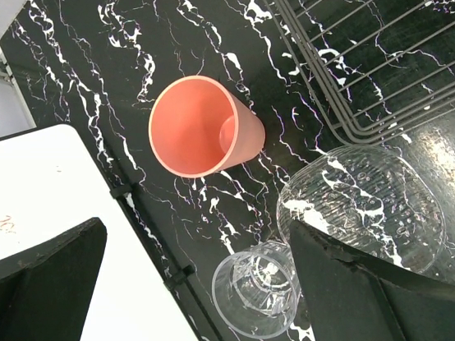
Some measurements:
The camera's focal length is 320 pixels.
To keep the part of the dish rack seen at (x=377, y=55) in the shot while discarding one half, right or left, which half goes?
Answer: left
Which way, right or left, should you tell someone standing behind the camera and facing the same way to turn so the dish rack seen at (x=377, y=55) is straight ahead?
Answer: right
